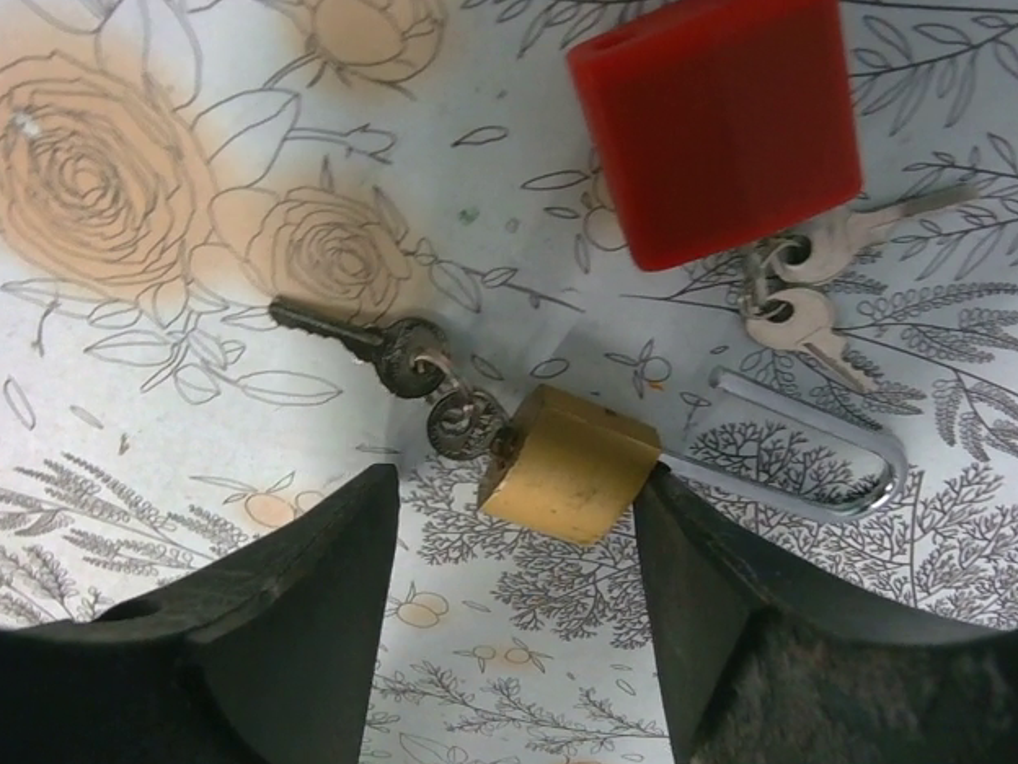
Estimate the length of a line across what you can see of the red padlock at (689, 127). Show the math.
True size ≈ 3.3 cm
Edges: (599, 158), (848, 75)
Size in the image = √((848 - 599)² + (158 - 75)²) = 262 px
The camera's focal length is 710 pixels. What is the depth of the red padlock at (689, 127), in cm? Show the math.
Distance from the camera = focal length · true size / size in the image = 710 · 3.3 / 262 = 8.9 cm
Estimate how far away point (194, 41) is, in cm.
10.3
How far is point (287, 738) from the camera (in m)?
0.081
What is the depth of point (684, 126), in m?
0.090
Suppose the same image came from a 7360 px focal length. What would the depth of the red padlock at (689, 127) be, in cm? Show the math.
Distance from the camera = focal length · true size / size in the image = 7360 · 3.3 / 262 = 92.7 cm
